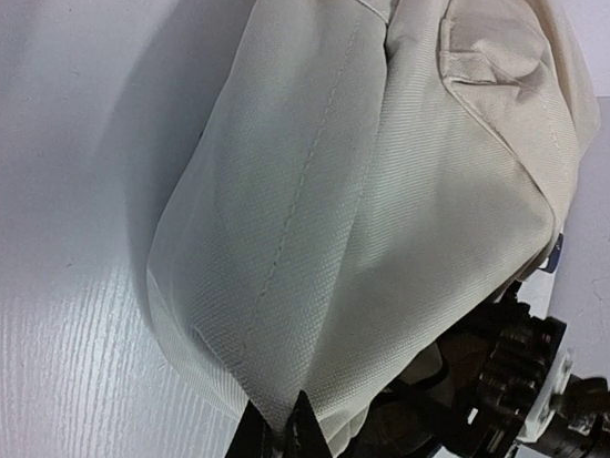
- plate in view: 0.
- table pixel: (27, 342)
